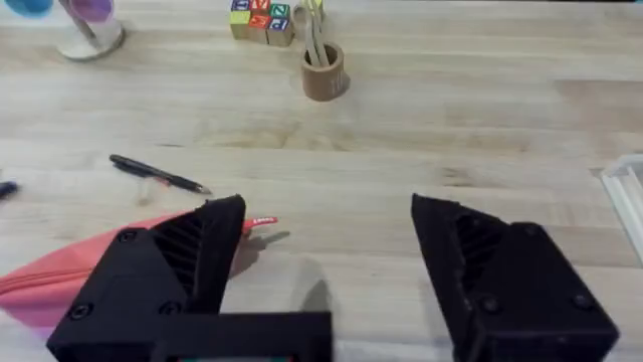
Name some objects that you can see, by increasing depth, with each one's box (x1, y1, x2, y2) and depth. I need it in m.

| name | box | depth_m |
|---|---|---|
| pink zipper pouch | [0, 214, 278, 338] | 0.320 |
| black pen | [0, 182, 19, 199] | 0.454 |
| black pen | [110, 155, 212, 194] | 0.466 |
| wooden utensil | [306, 0, 330, 66] | 0.481 |
| wooden utensil | [300, 7, 320, 67] | 0.488 |
| brown wooden cup | [301, 42, 350, 102] | 0.490 |
| wooden alphabet block | [267, 18, 293, 46] | 0.553 |
| wooden alphabet block | [248, 15, 270, 44] | 0.559 |
| wooden alphabet block | [229, 11, 251, 39] | 0.565 |
| white round stand | [57, 20, 126, 61] | 0.587 |

